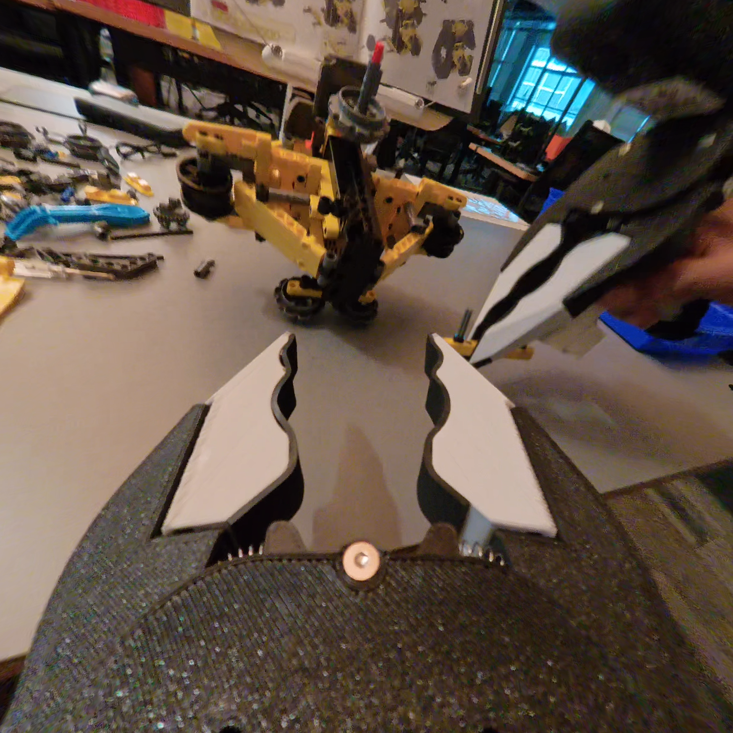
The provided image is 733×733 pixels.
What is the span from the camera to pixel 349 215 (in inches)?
6.85

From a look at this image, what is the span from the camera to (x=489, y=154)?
210.0 cm

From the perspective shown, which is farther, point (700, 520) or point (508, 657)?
point (700, 520)

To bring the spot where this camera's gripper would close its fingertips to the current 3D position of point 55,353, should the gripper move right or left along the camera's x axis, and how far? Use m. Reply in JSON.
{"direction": "left", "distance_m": 0.170}

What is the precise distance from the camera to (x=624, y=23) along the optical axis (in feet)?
0.384

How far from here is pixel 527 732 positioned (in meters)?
0.037

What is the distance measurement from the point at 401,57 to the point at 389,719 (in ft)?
1.856

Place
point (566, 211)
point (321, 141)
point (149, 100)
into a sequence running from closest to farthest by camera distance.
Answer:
point (566, 211), point (321, 141), point (149, 100)

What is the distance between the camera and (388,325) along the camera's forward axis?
27.9cm

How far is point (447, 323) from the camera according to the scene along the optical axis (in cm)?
30.9

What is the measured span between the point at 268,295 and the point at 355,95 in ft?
0.489

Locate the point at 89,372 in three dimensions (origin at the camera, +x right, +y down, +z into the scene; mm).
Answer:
(-149, 3, 166)

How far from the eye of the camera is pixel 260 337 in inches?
8.74

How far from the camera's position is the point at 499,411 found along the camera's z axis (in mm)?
89

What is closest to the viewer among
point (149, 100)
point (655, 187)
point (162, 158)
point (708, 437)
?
point (655, 187)

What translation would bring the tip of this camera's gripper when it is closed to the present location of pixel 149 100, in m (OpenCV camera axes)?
(-2.143, -2.607, 2.884)

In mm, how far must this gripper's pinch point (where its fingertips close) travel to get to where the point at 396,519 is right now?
94

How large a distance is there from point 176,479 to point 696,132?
0.258m

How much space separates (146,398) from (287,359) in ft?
0.340

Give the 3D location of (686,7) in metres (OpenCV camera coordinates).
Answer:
(0.121, -0.135, 0.116)

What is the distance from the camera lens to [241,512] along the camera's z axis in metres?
0.063

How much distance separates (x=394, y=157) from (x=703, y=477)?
447.1 centimetres

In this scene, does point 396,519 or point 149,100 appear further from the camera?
point 149,100

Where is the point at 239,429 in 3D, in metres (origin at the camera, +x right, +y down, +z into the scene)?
(-0.034, 0.017, 0.083)

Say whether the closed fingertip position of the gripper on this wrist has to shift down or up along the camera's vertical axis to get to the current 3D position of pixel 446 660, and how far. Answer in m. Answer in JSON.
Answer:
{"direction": "down", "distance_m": 0.054}

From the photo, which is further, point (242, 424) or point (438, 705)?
point (242, 424)

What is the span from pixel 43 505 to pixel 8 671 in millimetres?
50
